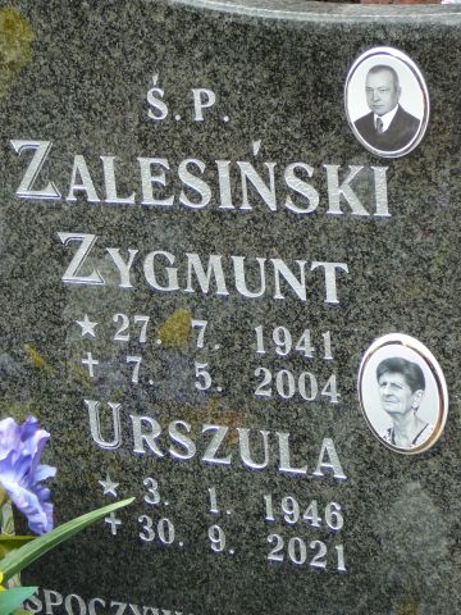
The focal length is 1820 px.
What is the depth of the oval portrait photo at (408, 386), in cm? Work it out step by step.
Opposite edges: (405, 334), (405, 454)
Actual size: about 11.6 cm
Size in the image = 454 - 334 = 120 px
Depth = focal length * actual size / size in the image = 1820 * 11.6 / 120 = 175.9 cm
